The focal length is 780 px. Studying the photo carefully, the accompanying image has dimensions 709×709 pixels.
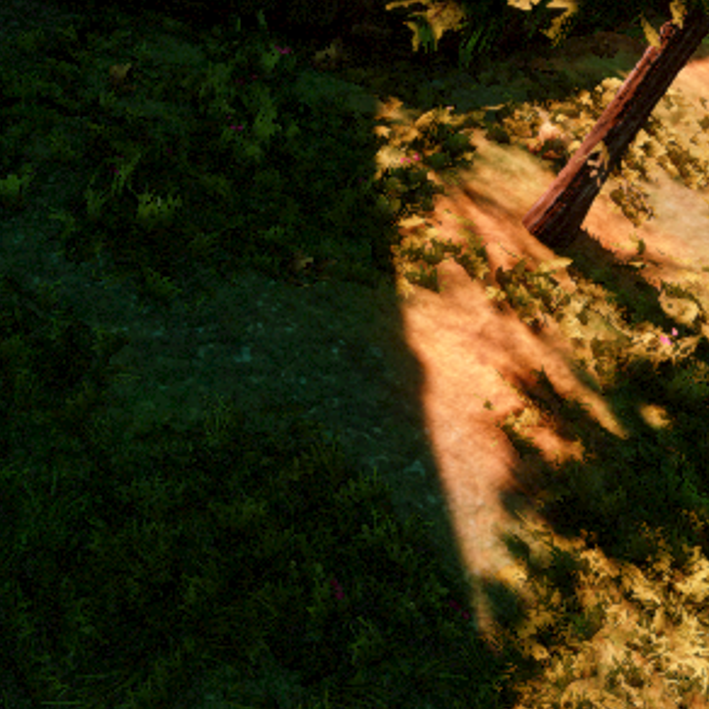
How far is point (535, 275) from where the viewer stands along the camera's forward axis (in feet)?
21.1

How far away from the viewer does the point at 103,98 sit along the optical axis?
643 cm

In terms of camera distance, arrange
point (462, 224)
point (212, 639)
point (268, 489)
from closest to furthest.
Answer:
1. point (212, 639)
2. point (268, 489)
3. point (462, 224)

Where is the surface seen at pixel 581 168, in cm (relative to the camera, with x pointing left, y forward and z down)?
(-171, 639, -146)

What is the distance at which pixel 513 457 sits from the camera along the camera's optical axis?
5216 mm

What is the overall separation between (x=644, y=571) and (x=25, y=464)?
3.63 metres

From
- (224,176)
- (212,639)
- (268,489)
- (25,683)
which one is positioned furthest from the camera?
(224,176)

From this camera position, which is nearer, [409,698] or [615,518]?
[409,698]

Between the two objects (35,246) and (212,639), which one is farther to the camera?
(35,246)

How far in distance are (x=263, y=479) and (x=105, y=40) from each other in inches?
200

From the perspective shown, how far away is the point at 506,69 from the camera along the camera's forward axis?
870cm

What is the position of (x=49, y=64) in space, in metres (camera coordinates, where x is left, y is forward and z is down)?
(2.76, 6.59, -2.63)

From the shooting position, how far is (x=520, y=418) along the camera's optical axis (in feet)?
17.7

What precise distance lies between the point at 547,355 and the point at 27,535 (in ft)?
12.6

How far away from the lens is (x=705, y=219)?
26.1 feet

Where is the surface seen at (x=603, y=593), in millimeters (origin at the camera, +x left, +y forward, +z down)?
(-1351, 4730, 1340)

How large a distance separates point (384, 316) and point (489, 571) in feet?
6.18

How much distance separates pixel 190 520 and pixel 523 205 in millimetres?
4412

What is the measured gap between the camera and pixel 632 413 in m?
5.82

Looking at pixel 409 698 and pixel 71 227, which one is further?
pixel 71 227

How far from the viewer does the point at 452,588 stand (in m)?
4.32

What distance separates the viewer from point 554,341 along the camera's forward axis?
610 centimetres

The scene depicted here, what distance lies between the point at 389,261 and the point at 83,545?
10.4 feet
